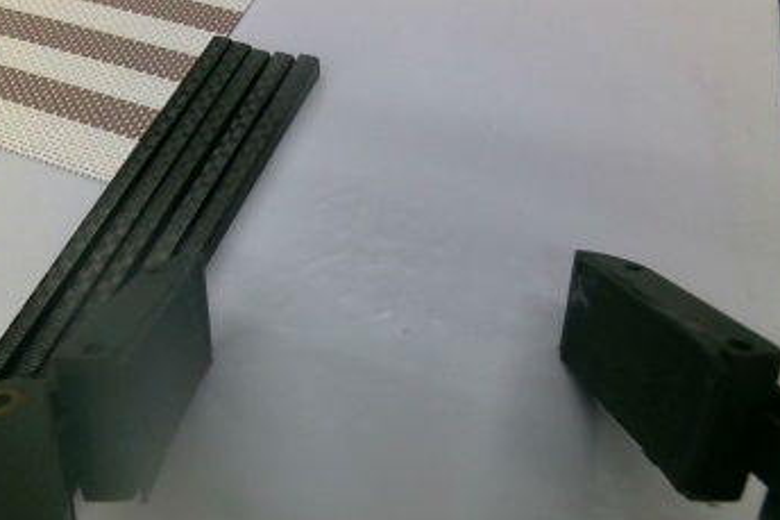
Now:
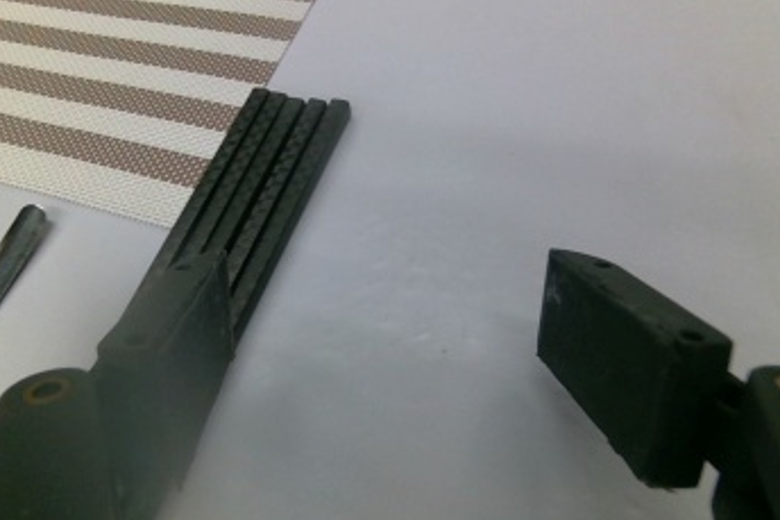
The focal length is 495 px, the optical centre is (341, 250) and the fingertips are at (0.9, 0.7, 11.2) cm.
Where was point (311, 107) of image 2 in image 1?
[277, 62]
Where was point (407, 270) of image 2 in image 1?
[373, 243]
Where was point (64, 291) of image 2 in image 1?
out of view
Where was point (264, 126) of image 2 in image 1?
[223, 77]
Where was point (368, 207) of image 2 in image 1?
[333, 173]
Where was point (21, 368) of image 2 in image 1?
out of view
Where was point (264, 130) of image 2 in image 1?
[222, 82]
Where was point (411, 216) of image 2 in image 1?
[380, 186]
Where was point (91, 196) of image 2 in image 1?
[20, 142]
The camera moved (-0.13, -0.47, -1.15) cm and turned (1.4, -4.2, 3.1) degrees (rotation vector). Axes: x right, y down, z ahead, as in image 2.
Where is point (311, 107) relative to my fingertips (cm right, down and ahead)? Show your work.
Same point in image 1: (277, 62)
Lens distortion: small
Without the rotation = (277, 62) rotated by (-1.4, 4.2, -3.1) degrees = (304, 80)
Parallax in y = 80 − 107 = -27 px
Pixels from centre = 80 − 250 = -170 px
Depth = (focal length × move down − pixels from centre × move ahead) / parallax = (495 × (-0.47) − (-170) × (-1.15)) / (-27) = (-232.65 − 195.5) / (-27) = -428.15 / (-27) = 15.9 cm
Right of the camera = (x − centre x) × depth / focal length = (311 − 341) × 15.9 / 495 = -1.0 cm
Down from the camera = (y − centre y) × depth / focal length = (107 − 250) × 15.9 / 495 = -4.6 cm
Offset = (right, down, depth) − fingertips = (-1.0, -4.6, 15.9) − (0.9, 0.7, 11.2) = (-1.9, -5.3, 4.7) cm
Between the fingers? no
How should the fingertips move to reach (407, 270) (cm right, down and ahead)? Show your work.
Same point in image 1: (373, 243)
Lens distortion: small
Without the rotation = (373, 243) rotated by (-1.4, 4.2, -3.1) degrees = (410, 252)
Parallax in y = 252 − 270 = -18 px
Pixels from centre = 252 − 250 = 2 px
Depth = (focal length × move down − pixels from centre × move ahead) / parallax = (495 × (-0.47) − 2 × (-1.15)) / (-18) = (-232.65 − (-2.3)) / (-18) = -230.35 / (-18) = 12.8 cm
Right of the camera = (x − centre x) × depth / focal length = (407 − 341) × 12.8 / 495 = 1.7 cm
Down from the camera = (y − centre y) × depth / focal length = (270 − 250) × 12.8 / 495 = 0.5 cm
Offset = (right, down, depth) − fingertips = (1.7, 0.5, 12.8) − (0.9, 0.7, 11.2) = (0.8, -0.2, 1.6) cm
Between the fingers? no
